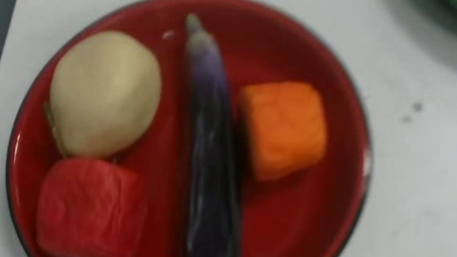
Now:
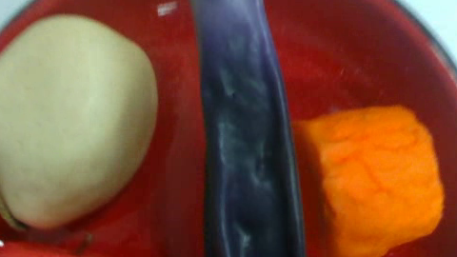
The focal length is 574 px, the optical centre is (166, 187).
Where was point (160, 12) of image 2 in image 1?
[164, 36]
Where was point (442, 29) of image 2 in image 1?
[338, 49]
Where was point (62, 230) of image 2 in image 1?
hidden
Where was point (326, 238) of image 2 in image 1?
[257, 152]
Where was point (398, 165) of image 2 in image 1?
[298, 108]
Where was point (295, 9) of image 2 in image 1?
[246, 35]
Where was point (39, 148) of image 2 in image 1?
[87, 99]
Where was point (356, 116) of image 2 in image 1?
[275, 84]
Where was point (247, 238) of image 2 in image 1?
[201, 119]
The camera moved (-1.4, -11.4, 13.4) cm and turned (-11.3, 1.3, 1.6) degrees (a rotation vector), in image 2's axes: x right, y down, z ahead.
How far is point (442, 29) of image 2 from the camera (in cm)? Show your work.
Match in image 1: (338, 49)
Lens distortion: small
With the camera's turn undone = (338, 49) rotated by (11.3, -1.3, -1.6) degrees = (330, -82)
Shift in x = 330 − 442 = -112 px
Pixels from centre = 330 − 166 = 164 px
Depth = (focal length × move right − pixels from centre × move ahead) / shift = (574 × (-1.4) − 164 × 13.4) / (-112) = (-803.6 − 2197.6) / (-112) = -3001.2 / (-112) = 26.8 cm
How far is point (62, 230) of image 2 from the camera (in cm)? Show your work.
Match in image 1: hidden, so can't triangulate
Depth ≈ 28.1 cm
